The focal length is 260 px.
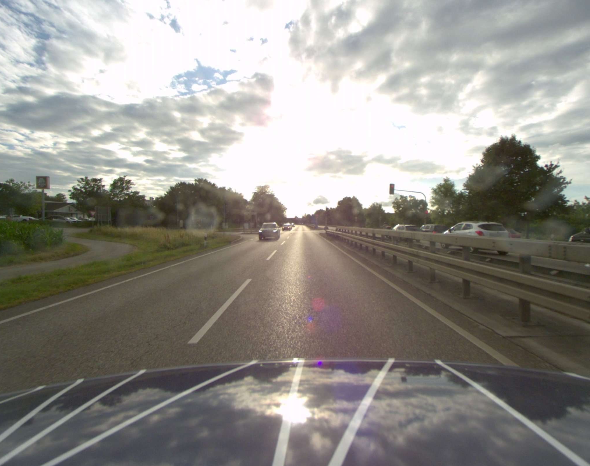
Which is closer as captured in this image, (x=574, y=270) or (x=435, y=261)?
(x=574, y=270)

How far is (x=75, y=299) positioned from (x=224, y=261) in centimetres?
605

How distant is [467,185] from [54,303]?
36613mm

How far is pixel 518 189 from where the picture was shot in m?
27.6

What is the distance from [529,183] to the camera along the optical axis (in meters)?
28.0

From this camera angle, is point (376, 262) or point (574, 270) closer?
point (574, 270)

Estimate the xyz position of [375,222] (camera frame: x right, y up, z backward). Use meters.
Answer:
(20.60, 2.60, -67.34)

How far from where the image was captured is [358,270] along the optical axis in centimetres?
900

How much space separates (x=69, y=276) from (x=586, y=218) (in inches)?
3505

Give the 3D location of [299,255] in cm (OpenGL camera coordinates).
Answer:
(25, -115, -1342)

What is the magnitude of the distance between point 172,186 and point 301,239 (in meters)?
51.6

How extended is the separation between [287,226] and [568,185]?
4231cm

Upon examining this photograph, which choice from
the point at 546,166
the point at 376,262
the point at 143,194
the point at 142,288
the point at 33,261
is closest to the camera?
the point at 142,288

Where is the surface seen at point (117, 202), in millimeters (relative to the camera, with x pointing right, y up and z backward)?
(-39506, 6837, -60252)

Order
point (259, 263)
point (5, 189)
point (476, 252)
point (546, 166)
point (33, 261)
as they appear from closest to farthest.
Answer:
1. point (476, 252)
2. point (259, 263)
3. point (33, 261)
4. point (546, 166)
5. point (5, 189)

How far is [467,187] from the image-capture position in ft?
102

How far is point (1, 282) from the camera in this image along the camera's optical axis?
9.95 meters

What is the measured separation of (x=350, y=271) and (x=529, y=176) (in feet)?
105

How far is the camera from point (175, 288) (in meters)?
7.18

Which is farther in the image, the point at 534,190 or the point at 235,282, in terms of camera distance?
the point at 534,190

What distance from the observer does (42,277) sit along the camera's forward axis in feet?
34.5

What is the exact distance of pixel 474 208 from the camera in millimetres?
28617

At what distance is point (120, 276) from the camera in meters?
8.96
